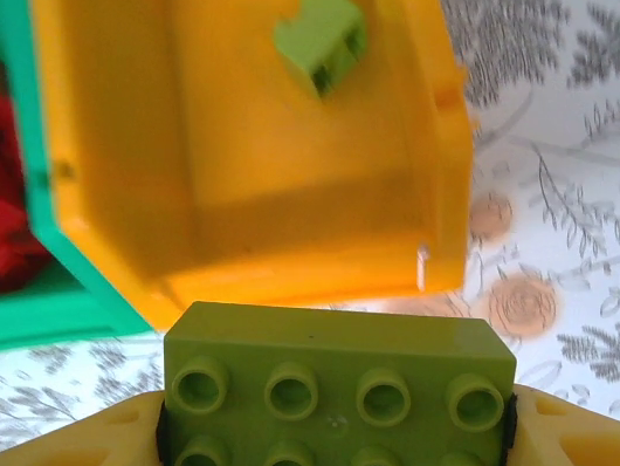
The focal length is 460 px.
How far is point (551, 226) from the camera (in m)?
0.188
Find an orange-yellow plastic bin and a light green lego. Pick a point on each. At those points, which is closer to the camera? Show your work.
Orange-yellow plastic bin: at (212, 183), depth ~ 20.7 cm
Light green lego: at (376, 409), depth ~ 8.2 cm
Comparison: 8.2 < 20.7
Closer to the camera: light green lego
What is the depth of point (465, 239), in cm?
14.3
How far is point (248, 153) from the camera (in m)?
0.205
